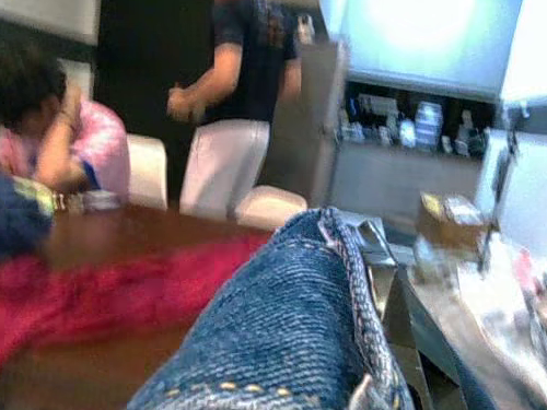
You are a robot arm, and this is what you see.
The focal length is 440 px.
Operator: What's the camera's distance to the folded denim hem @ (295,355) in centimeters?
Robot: Approx. 6.4 cm
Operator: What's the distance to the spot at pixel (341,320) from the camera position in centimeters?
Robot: Approx. 7.0 cm
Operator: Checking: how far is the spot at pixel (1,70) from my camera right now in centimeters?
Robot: Approx. 98.1 cm
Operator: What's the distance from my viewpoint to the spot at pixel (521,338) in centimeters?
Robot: Approx. 53.2 cm
